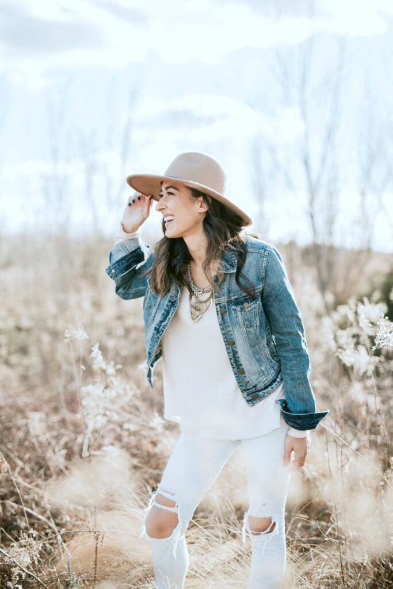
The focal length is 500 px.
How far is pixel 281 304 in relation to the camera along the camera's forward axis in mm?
2115

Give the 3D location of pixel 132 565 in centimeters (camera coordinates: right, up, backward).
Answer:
(-34, -143, -264)

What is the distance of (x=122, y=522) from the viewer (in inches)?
118

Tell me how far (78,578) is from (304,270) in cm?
855

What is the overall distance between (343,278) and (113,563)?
27.3 feet

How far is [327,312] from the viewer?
816cm

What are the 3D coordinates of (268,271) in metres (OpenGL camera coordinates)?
(0.31, 0.10, -2.14)

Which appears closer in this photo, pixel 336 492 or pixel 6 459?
pixel 336 492

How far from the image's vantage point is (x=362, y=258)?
10.0 m

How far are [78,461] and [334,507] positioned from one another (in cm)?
215

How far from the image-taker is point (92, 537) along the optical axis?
9.50 feet

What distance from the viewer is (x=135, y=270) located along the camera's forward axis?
8.45 feet

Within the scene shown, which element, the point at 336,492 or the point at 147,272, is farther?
the point at 336,492

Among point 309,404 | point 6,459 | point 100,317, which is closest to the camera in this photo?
point 309,404

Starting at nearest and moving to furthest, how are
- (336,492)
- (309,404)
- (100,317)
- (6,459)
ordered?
(309,404)
(336,492)
(6,459)
(100,317)

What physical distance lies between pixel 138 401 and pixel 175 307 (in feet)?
7.19

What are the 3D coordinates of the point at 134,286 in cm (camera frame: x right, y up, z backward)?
(-32, 4, -258)

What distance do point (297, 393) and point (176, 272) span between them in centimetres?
75

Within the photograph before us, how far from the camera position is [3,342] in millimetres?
9883

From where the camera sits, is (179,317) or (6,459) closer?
(179,317)

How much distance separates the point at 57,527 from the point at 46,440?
3.60ft

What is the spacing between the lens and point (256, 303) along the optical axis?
215 cm

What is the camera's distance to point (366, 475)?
3.01m
